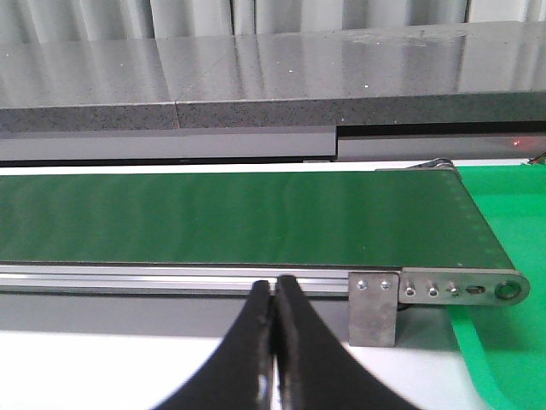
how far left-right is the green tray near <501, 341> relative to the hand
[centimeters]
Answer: right: 16.4 centimeters
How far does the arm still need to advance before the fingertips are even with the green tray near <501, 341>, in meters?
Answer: 0.155 meters
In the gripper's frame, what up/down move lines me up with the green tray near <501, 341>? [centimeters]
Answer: down: 13.7 centimeters
